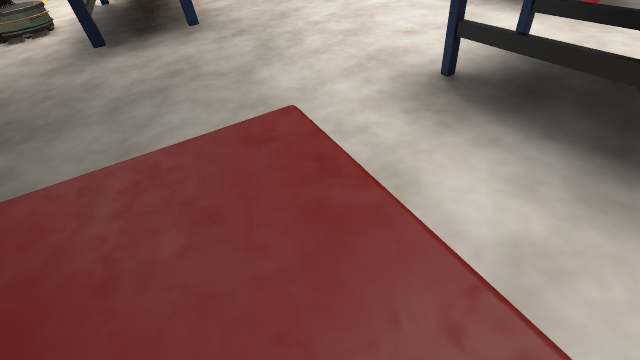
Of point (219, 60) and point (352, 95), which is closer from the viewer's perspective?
point (352, 95)

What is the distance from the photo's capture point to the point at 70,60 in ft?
7.71

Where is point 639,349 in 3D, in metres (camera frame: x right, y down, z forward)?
(0.559, 0.297, 0.555)

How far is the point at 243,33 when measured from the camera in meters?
2.39

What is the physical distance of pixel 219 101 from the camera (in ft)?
4.99

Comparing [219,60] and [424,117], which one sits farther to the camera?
[219,60]

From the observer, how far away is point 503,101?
123.5cm

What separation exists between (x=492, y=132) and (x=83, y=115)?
1.84 meters

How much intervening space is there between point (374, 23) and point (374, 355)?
2385mm

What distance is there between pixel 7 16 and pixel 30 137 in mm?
2495

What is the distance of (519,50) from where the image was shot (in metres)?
1.11

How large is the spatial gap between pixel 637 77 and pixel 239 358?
1193mm

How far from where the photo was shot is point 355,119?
1255 mm

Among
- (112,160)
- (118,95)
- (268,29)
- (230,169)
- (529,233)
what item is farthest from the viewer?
(268,29)

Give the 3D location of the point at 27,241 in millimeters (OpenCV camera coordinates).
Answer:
(-259, 54, 280)

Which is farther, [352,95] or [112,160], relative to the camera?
[352,95]

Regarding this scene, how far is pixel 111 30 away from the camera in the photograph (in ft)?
9.75

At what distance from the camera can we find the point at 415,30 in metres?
2.00

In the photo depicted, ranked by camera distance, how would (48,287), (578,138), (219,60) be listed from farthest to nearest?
(219,60), (578,138), (48,287)

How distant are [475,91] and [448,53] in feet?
0.70

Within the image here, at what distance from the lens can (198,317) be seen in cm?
20.8

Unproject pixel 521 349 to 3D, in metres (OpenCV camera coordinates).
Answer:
(0.110, 0.093, 0.173)

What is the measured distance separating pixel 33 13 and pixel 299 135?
4122 millimetres
